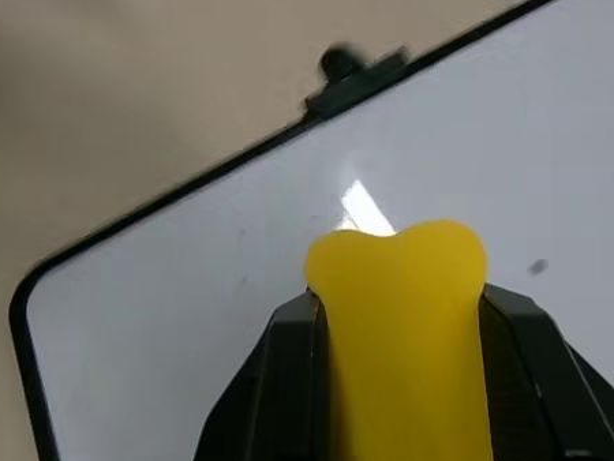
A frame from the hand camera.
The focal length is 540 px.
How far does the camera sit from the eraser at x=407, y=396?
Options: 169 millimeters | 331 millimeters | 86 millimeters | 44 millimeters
86 millimeters
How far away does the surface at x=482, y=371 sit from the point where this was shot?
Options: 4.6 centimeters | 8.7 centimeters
8.7 centimeters
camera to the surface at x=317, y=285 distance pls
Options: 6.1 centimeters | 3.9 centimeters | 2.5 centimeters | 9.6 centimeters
9.6 centimeters
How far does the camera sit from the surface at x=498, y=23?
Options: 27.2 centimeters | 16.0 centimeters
16.0 centimeters
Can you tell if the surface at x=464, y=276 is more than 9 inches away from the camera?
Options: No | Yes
No
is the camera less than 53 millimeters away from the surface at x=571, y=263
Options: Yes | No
No
